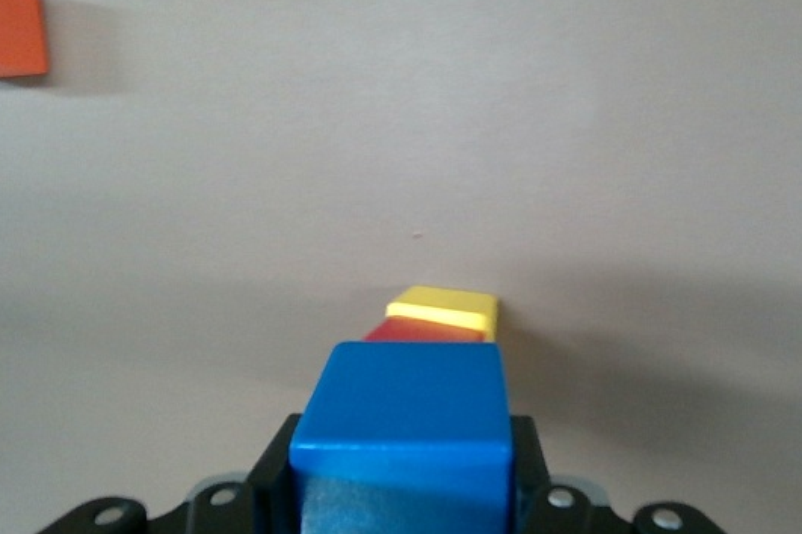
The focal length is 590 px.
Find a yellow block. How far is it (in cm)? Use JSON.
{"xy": [470, 309], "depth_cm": 29.5}
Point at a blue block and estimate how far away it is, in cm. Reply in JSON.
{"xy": [404, 436], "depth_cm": 12.8}
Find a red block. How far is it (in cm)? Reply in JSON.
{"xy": [3, 14], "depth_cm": 34.0}
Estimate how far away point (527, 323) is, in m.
0.330
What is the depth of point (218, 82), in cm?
34.7
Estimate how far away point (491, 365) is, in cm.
15.8
